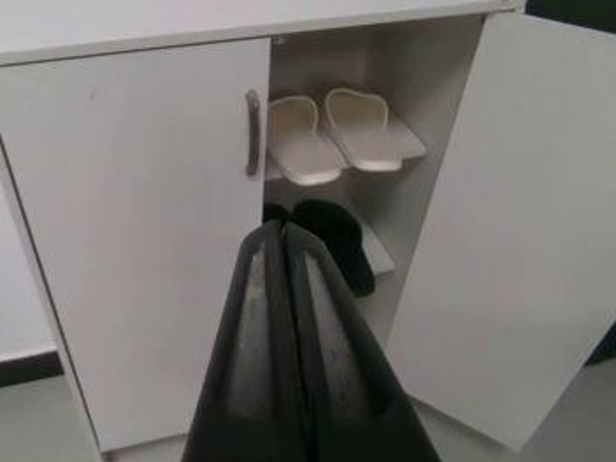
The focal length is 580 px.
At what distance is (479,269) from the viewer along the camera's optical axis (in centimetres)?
80.7

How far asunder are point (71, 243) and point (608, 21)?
2.130 ft

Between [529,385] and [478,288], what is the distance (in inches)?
7.14

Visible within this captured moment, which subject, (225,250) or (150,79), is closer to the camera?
(150,79)

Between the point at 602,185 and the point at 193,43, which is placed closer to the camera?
the point at 193,43

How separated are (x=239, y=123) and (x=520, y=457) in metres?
0.940

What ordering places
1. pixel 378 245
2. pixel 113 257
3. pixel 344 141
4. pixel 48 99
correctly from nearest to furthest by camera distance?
pixel 48 99, pixel 113 257, pixel 344 141, pixel 378 245

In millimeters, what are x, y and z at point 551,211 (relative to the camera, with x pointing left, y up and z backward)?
(-283, 22, -715)

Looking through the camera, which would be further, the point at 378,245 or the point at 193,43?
the point at 378,245

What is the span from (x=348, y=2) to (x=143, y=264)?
13.71 inches

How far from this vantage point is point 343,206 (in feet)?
3.427

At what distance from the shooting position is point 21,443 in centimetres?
100.8

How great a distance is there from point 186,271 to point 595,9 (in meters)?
0.565

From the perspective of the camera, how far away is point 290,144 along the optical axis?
747 millimetres

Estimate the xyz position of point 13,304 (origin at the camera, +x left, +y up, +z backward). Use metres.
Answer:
(0.534, -0.132, -0.972)

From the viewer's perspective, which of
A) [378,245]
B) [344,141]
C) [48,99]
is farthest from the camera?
[378,245]

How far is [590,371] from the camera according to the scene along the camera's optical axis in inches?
51.97

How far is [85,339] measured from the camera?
0.679 meters

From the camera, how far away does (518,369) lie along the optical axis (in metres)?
0.869

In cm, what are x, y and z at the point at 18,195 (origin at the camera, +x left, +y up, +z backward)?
(27.6, 3.4, -51.7)

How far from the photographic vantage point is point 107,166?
542 millimetres

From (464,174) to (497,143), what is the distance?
58 millimetres

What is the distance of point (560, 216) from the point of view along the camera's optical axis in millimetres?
714
